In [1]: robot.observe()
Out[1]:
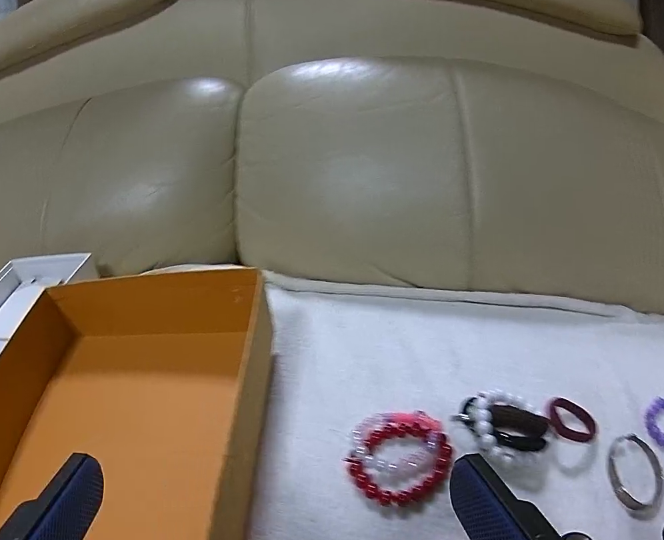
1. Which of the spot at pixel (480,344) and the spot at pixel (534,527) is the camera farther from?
The spot at pixel (480,344).
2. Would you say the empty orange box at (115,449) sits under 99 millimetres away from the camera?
No.
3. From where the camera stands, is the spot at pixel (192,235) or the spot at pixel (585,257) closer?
The spot at pixel (585,257).
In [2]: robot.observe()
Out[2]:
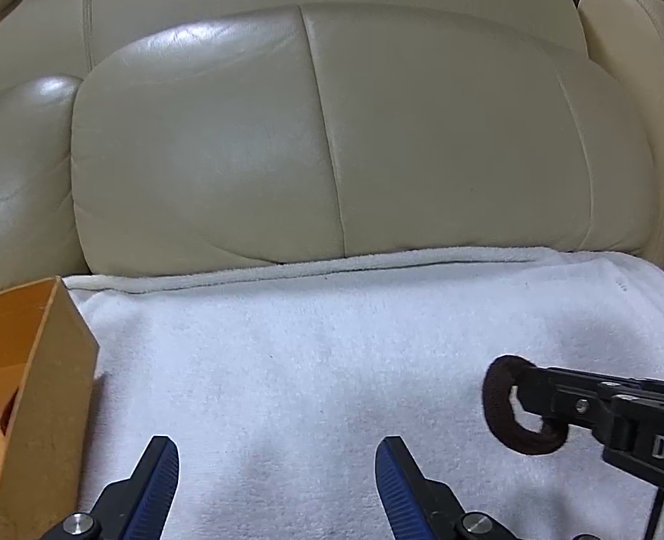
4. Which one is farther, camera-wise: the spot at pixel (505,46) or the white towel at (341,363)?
The spot at pixel (505,46).
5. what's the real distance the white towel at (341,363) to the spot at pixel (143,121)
Roughly 274 millimetres.
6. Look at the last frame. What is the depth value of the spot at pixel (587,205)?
Roughly 368 millimetres.
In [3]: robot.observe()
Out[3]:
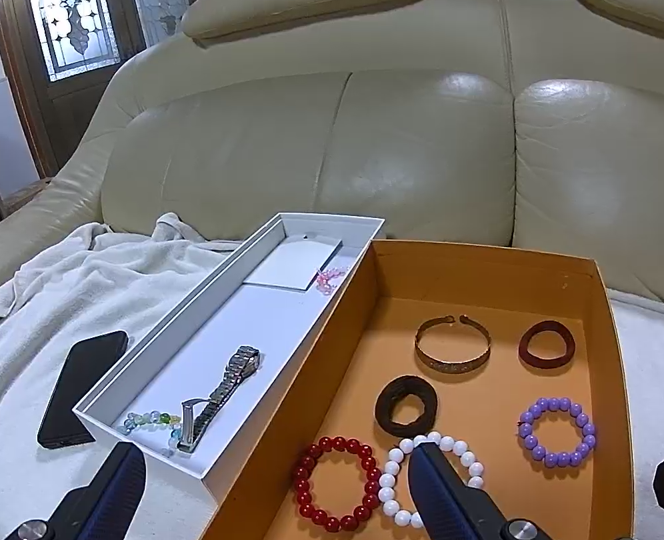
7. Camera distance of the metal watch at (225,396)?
Roughly 295 millimetres.
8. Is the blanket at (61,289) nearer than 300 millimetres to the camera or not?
No.
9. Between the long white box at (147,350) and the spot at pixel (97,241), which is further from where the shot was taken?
The spot at pixel (97,241).
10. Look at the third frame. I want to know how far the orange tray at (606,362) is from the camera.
Roughly 227 millimetres.
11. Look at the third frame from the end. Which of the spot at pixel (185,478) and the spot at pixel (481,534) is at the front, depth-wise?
The spot at pixel (481,534).
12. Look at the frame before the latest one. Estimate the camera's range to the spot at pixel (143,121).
Roughly 326 millimetres.
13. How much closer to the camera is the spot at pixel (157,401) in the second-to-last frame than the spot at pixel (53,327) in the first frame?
81 millimetres.
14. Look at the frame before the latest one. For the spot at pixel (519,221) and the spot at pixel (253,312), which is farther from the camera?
The spot at pixel (519,221).
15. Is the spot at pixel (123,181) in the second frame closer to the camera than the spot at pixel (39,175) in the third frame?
Yes.
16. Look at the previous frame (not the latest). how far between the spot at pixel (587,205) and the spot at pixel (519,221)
Roughly 100 millimetres.
